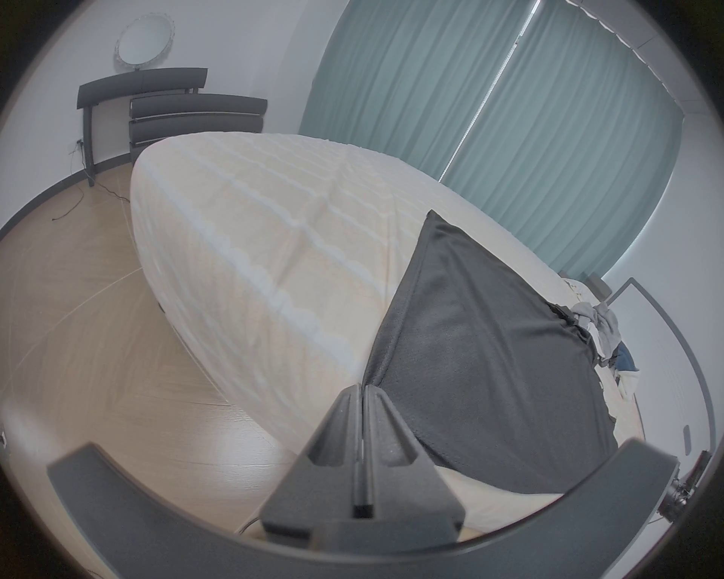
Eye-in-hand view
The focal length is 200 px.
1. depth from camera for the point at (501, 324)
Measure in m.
0.215 metres
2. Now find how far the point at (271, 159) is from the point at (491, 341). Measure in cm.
45.0 centimetres
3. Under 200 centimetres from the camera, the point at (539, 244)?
yes
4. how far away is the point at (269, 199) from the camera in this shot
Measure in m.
0.206 metres
